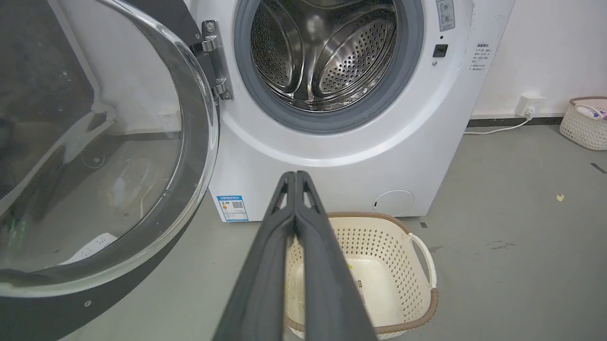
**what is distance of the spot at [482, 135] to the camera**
~1033 mm

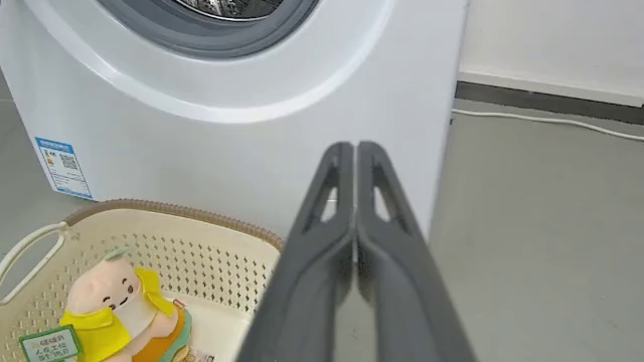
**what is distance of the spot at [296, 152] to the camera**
~603 mm

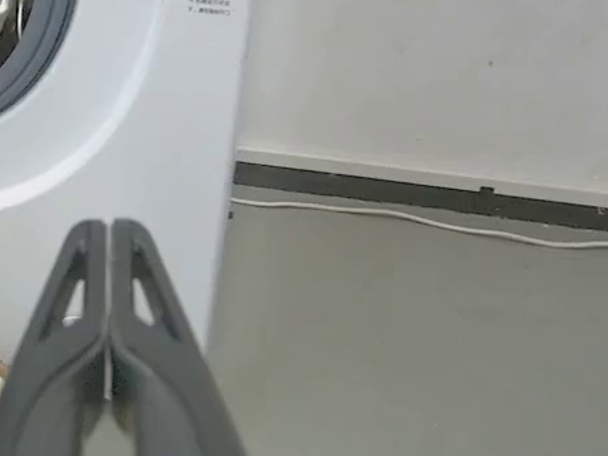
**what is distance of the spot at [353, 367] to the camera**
~837 mm

